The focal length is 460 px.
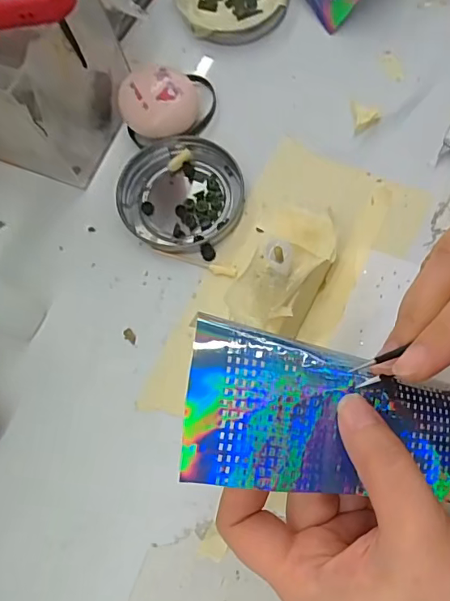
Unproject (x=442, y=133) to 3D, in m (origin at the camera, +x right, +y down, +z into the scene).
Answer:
(0.149, -0.104, 0.330)

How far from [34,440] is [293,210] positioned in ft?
0.661

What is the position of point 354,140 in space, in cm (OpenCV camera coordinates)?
(9.5, -9.9, 35.2)

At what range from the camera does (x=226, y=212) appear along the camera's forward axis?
344 mm

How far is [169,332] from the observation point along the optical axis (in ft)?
1.035

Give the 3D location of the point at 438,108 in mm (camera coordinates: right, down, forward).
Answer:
(150, -122, 342)

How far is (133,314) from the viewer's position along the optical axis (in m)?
0.327

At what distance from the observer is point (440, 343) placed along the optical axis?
0.473 ft

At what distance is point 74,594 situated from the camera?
0.827 feet

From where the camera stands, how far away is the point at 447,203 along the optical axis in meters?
0.310

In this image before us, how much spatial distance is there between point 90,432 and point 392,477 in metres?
0.204

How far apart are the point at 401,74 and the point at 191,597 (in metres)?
0.372

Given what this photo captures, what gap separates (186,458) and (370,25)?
346mm

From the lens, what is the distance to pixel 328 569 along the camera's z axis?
0.470ft

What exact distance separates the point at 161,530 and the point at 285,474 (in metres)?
0.133

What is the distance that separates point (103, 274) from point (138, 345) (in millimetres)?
55

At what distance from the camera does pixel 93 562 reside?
0.258 meters

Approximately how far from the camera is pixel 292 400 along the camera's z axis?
170mm
